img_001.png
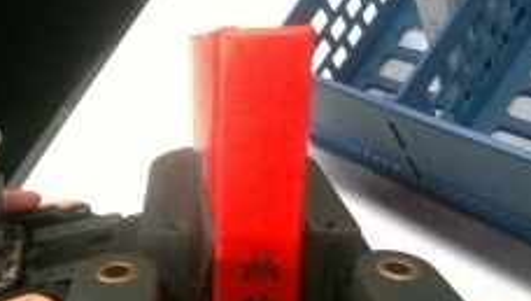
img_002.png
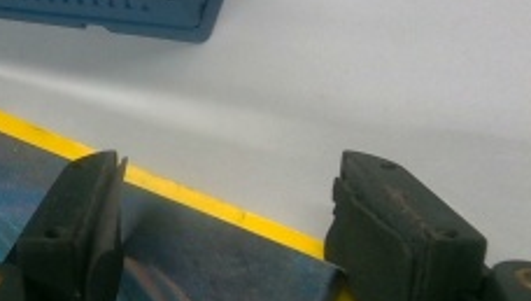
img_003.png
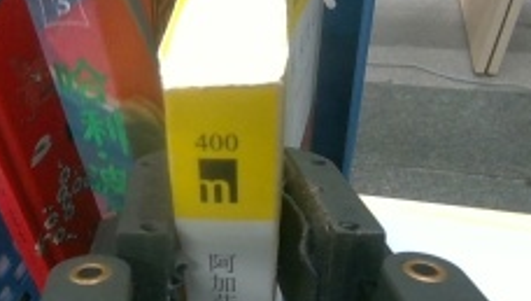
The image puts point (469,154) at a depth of 53 inches.
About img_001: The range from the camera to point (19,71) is 49 inches.
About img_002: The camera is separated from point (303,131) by 6 inches.
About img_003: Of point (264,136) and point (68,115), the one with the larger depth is point (68,115).
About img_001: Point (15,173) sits 53 inches from the camera.
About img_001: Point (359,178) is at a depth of 13 inches.
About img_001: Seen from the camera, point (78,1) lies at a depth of 52 inches.
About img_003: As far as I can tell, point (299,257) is 3 inches from the camera.
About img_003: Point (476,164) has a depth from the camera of 52 inches.
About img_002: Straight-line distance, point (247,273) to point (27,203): 2 inches.
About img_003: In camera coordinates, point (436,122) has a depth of 57 inches.
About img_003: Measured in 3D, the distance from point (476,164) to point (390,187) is 9 inches.
